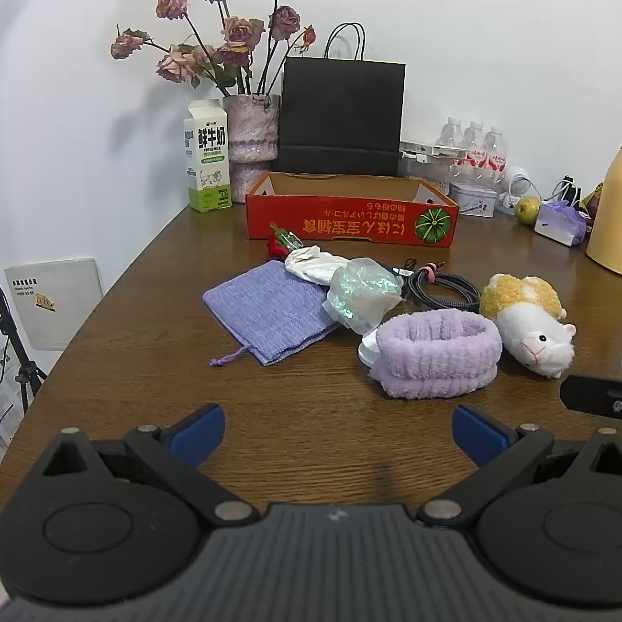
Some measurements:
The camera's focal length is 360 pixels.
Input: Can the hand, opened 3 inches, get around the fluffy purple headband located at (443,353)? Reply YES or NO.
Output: YES
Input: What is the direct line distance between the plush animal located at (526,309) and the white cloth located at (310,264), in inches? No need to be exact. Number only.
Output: 8
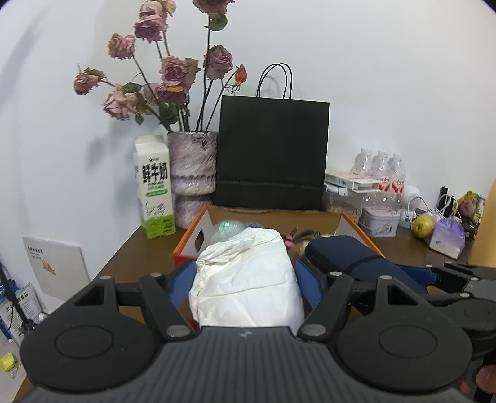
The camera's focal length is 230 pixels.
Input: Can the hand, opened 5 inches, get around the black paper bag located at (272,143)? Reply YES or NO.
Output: NO
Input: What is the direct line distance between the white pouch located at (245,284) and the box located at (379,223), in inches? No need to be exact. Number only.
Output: 21
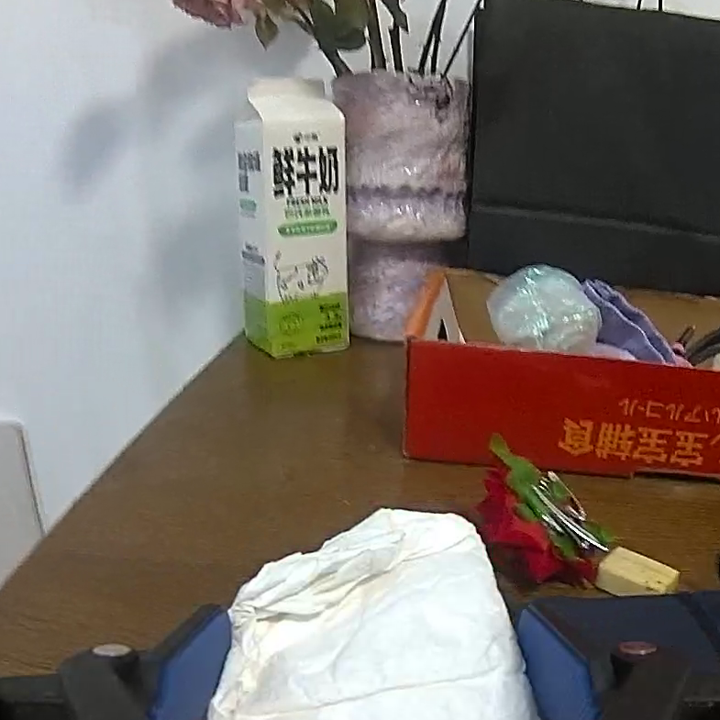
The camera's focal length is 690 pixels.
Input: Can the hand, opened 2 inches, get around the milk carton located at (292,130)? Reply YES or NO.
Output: NO
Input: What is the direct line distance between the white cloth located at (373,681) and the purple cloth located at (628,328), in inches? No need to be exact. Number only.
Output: 13
